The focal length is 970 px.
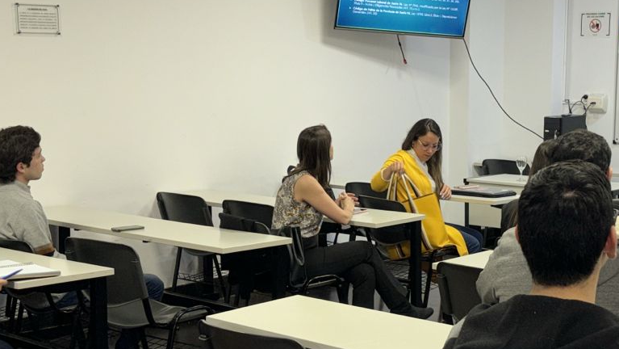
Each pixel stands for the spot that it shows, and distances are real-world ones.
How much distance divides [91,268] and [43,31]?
2.39m

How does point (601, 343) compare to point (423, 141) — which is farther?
point (423, 141)

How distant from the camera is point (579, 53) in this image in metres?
8.25

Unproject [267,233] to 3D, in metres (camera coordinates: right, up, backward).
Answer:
(-0.20, -0.29, -4.81)

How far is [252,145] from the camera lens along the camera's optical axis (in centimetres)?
693

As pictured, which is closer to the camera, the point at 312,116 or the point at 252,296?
the point at 252,296

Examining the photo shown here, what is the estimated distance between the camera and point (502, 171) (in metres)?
8.14

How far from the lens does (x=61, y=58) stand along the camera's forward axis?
5883mm

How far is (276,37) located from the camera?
22.9 ft

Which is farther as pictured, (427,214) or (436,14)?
(436,14)

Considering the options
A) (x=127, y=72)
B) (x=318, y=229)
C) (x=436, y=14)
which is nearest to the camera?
(x=318, y=229)

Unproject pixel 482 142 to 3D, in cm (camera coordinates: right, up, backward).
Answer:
(150, 28, -837)

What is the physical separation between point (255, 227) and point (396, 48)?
3224mm

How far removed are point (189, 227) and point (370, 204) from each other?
131cm

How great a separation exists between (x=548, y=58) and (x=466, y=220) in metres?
1.75

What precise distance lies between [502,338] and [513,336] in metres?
0.02

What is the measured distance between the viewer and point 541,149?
349 cm

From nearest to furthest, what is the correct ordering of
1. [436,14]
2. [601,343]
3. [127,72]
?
[601,343], [127,72], [436,14]

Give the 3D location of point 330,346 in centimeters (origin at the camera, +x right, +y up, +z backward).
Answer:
(6, -49, -276)

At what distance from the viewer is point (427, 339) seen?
9.15 feet

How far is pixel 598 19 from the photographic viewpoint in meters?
8.11

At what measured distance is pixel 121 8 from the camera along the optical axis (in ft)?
20.2

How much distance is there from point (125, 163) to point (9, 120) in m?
0.79
